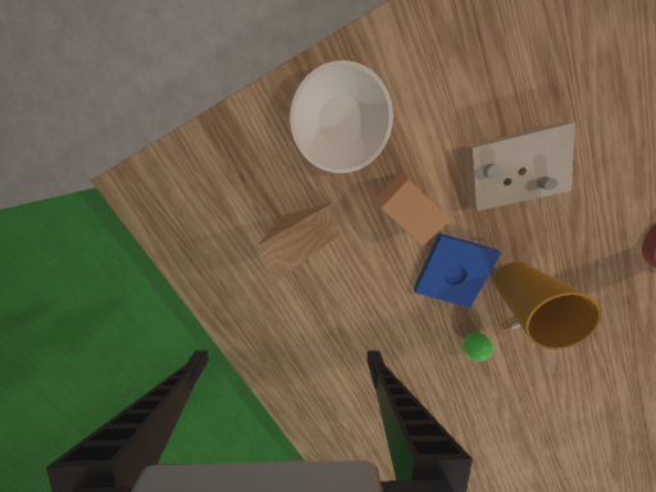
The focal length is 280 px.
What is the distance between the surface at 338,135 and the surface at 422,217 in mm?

147

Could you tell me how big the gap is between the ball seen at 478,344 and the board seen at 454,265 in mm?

47

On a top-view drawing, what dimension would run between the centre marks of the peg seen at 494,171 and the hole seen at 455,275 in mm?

151

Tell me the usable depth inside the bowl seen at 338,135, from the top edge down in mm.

29

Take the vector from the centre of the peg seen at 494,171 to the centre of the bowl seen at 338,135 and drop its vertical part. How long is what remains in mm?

189

